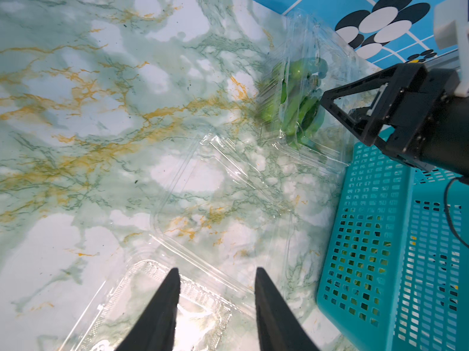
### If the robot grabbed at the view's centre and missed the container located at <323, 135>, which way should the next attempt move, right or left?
right

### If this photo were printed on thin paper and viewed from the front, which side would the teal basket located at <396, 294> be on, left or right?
right

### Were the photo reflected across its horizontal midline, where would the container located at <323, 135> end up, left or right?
right

